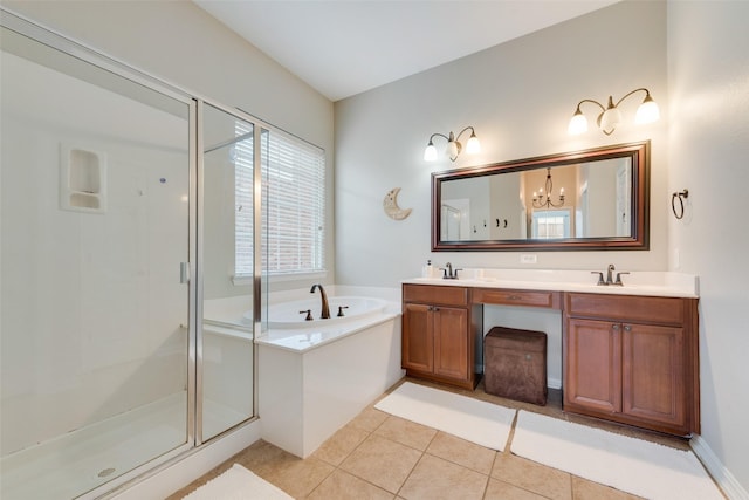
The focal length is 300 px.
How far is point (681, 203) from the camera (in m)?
1.93
